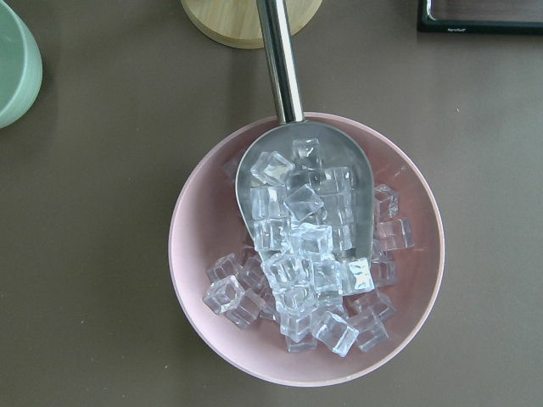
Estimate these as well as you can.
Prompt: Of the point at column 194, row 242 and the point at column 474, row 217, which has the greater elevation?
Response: The point at column 194, row 242.

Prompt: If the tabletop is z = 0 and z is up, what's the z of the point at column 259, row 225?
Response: 9.3cm.

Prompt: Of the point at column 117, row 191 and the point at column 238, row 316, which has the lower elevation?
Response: The point at column 117, row 191.

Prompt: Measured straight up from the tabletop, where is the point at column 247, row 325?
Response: 5.6cm.

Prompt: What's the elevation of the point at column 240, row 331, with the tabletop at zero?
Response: 5.8cm.

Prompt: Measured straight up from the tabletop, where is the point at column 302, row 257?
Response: 9.5cm.

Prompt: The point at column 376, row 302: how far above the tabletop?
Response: 6.1cm.

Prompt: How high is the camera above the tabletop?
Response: 38.1cm.

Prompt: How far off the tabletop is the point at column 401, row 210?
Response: 5.1cm.

